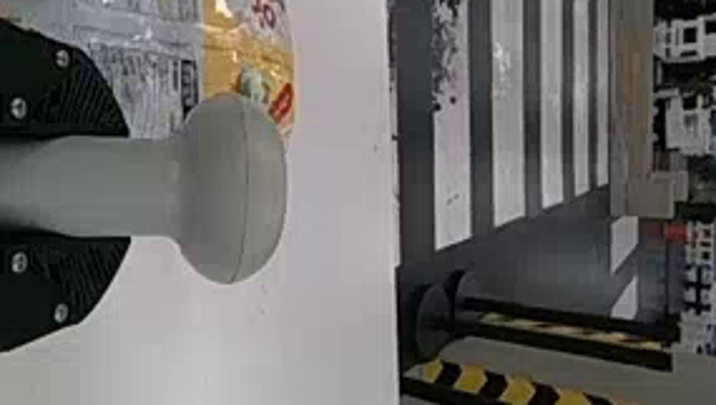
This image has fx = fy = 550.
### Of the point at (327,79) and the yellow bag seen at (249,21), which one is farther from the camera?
point at (327,79)

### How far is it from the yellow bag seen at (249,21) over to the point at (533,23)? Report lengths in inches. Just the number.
144.8

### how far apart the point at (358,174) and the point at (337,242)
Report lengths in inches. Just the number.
2.9

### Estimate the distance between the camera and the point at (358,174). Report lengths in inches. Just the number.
21.7

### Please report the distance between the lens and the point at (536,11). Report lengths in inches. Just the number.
144.2

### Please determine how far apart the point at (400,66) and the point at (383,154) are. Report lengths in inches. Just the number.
65.1

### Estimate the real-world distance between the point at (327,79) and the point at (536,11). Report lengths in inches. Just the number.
140.3

